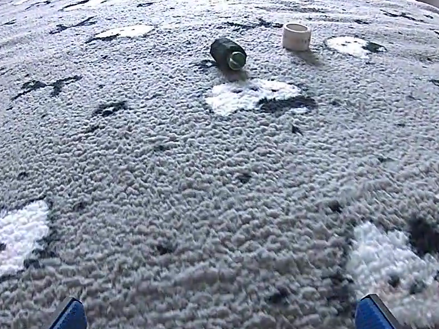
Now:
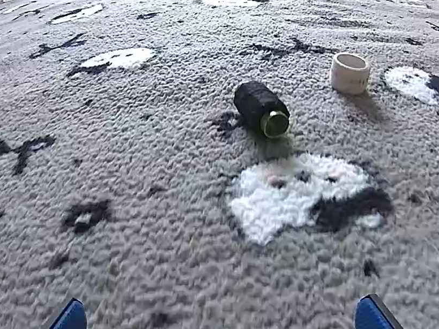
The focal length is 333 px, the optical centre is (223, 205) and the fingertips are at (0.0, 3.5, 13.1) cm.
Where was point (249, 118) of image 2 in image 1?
[219, 56]
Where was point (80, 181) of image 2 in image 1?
[104, 95]
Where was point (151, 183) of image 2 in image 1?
[153, 92]
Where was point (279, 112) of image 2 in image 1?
[239, 52]
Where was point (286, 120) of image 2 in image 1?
[243, 58]
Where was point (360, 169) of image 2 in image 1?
[295, 87]
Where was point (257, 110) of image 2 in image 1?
[224, 51]
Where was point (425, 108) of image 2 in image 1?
[356, 60]
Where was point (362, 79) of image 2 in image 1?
[304, 39]
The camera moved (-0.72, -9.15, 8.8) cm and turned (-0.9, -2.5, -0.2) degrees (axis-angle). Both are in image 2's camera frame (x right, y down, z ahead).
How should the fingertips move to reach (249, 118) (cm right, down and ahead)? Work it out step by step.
Match in image 1: (219, 56)
Lens distortion: too large to triangulate
Estimated depth ≈ 21.5 cm
Right of the camera ≈ 1.8 cm
Down from the camera ≈ -5.8 cm
Offset = (right, down, depth) - fingertips = (1.8, -5.8, 21.5) - (0.0, 3.5, 13.1) = (1.8, -9.3, 8.4) cm
Between the fingers? no
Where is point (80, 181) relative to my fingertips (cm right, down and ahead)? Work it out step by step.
Match in image 1: (104, 95)
Lens distortion: too large to triangulate
Estimated depth ≈ 19.5 cm
Right of the camera ≈ -9.0 cm
Down from the camera ≈ -1.5 cm
Offset = (right, down, depth) - fingertips = (-9.0, -1.5, 19.5) - (0.0, 3.5, 13.1) = (-9.0, -5.0, 6.4) cm
Between the fingers? no
